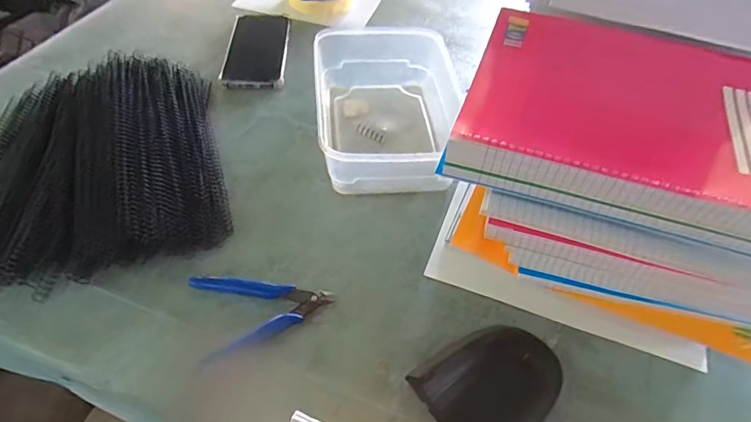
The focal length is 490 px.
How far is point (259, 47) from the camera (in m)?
0.661
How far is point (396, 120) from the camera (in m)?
0.517
